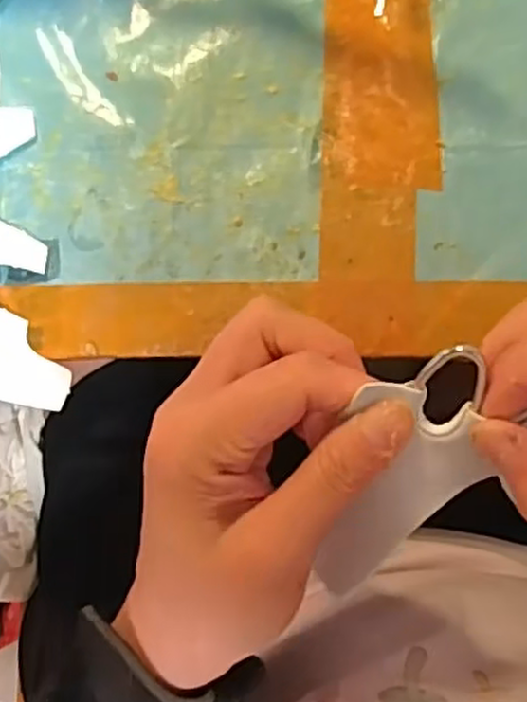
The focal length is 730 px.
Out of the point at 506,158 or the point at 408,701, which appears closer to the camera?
the point at 408,701

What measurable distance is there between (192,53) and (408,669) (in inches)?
10.73

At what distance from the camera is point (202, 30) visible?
0.32 meters

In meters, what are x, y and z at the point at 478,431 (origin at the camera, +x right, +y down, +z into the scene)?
(0.060, 0.022, 0.206)

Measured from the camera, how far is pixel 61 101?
32.5 centimetres

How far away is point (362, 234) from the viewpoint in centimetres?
32.2

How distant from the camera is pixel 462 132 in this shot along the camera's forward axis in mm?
323

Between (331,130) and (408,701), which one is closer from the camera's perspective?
(408,701)

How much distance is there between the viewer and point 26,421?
512mm

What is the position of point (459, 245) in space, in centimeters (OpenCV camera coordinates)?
(8.6, -4.7, 32.2)

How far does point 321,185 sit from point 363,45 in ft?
0.21

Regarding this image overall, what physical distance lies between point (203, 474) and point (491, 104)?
0.710 feet

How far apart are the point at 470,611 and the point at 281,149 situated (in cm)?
22.8

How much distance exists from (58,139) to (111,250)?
5.6cm

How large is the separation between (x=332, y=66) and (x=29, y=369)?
19.0 cm

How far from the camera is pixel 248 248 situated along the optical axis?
325 millimetres

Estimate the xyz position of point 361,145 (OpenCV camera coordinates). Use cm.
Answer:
(4.3, -9.1, 32.2)

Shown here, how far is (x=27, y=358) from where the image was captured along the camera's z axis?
32.4 centimetres

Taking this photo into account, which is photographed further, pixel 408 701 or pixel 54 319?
pixel 54 319

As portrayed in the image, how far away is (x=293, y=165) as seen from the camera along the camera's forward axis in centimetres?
32.4

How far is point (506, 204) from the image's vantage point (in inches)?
12.69
